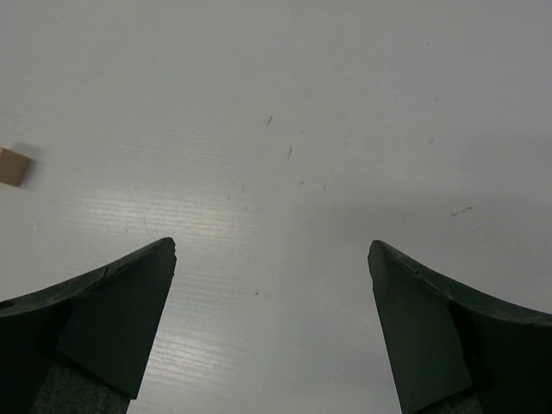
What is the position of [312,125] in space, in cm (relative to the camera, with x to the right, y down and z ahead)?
(2.6, -7.0, 29.8)

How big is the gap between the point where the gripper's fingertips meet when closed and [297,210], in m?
0.14

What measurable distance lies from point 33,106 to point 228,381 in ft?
1.05

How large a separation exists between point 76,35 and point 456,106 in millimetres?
376

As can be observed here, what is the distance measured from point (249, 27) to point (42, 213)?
0.26 m

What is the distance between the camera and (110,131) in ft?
1.04

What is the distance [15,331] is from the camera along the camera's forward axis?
0.204 feet

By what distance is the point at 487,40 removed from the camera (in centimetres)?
29.6

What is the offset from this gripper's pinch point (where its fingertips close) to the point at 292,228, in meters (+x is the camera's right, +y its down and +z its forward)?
(0.014, 0.001, 0.133)

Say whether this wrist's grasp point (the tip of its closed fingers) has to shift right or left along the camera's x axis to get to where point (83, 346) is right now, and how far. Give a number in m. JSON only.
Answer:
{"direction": "left", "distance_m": 0.044}

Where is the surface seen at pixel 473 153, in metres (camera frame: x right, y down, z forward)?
(0.158, -0.043, 0.279)

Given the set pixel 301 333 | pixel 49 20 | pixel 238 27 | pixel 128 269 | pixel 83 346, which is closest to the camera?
pixel 83 346

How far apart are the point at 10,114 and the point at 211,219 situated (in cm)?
23.7

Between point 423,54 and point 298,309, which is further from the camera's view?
point 423,54

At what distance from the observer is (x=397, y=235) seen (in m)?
0.27

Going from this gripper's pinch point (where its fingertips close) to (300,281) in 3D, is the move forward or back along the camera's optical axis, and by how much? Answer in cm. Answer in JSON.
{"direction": "forward", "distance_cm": 12.4}

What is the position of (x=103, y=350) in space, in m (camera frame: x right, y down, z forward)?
(-0.049, 0.040, 0.092)

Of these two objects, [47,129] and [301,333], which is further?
[47,129]

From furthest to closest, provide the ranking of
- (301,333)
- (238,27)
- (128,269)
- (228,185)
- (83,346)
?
(238,27) > (228,185) > (301,333) > (128,269) > (83,346)

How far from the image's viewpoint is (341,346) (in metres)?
0.26

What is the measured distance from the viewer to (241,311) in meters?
0.27

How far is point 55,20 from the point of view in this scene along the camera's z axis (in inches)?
13.77

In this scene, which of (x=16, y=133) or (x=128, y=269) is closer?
(x=128, y=269)

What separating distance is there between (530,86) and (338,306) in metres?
0.25

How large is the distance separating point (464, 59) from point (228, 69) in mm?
212

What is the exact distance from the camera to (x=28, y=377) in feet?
0.22

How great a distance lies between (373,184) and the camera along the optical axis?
28.2 cm
